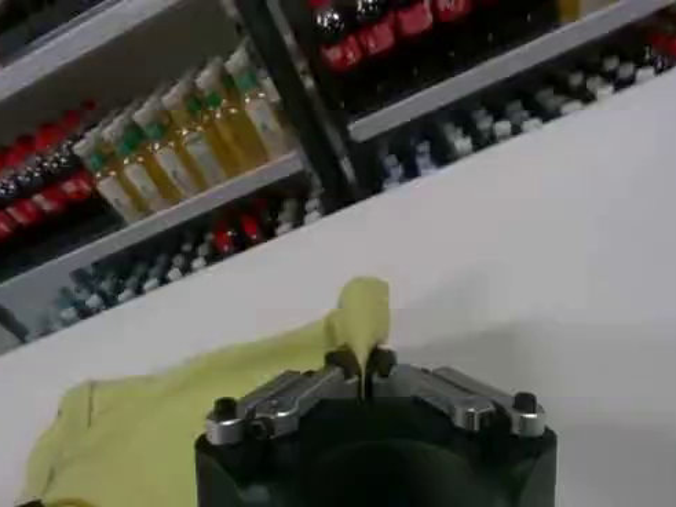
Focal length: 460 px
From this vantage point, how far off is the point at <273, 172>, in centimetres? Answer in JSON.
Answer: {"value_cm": 93.0}
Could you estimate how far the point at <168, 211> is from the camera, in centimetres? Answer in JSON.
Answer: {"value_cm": 97.6}
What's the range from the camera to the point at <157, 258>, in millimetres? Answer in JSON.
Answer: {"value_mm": 1203}
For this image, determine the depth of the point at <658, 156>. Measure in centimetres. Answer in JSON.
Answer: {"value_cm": 30.2}
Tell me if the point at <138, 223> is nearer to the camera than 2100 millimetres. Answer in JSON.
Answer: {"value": true}
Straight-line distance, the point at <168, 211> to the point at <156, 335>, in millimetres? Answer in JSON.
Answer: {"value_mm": 630}
